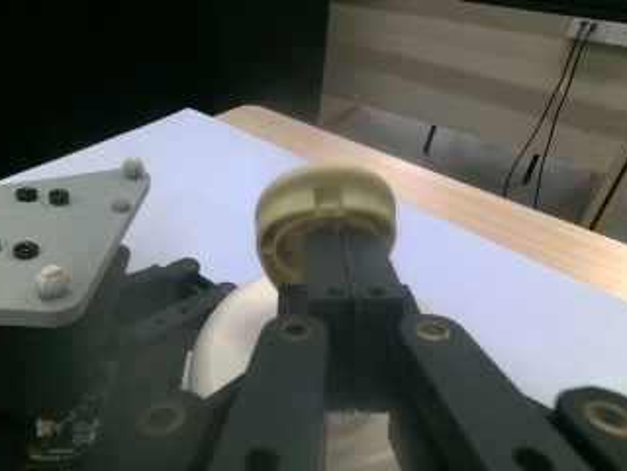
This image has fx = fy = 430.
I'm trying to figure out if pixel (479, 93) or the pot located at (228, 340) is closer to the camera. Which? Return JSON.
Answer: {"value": "pot located at (228, 340)"}
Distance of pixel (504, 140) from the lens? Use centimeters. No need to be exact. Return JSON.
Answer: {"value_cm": 137}
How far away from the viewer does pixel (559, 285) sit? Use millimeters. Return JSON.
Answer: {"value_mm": 305}
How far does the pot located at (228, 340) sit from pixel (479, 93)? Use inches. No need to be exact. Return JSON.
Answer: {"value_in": 56}
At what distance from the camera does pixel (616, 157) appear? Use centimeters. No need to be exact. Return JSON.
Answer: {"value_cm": 123}
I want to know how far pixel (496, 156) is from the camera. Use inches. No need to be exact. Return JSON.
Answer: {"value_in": 66}
